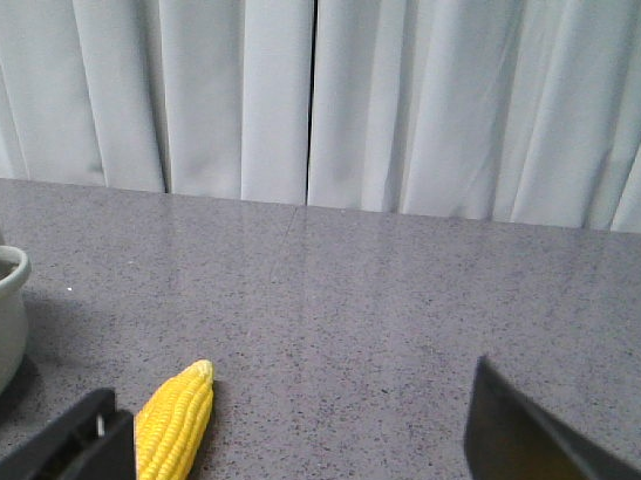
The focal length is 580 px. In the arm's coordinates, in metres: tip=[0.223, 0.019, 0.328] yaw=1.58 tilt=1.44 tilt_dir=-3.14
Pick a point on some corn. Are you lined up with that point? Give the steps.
Corn: pixel (170, 424)
Where the gripper would land if lowered vertically: below the picture
Gap right in the picture ≈ -0.077 m
Gap up in the picture ≈ 0.186 m
Picture right, in the arm's axes = (cos(yaw), sin(yaw)) = (cos(1.58), sin(1.58)) = (-0.009, 1.000)
Picture up, in the arm's axes = (-sin(yaw), cos(yaw)) = (-1.000, -0.009)
Move = gap right × picture right + gap up × picture up = -0.077 × (-0.009, 1.000) + 0.186 × (-1.000, -0.009) = (-0.185, -0.079) m
Goal = tip + move = (0.223, 0.019) + (-0.185, -0.079) = (0.038, -0.060) m
Length of the move = √((-0.185)² + (-0.079)²) = 0.201 m
Lined up (within 0.02 m)? 0.201 ≥ 0.02, so no
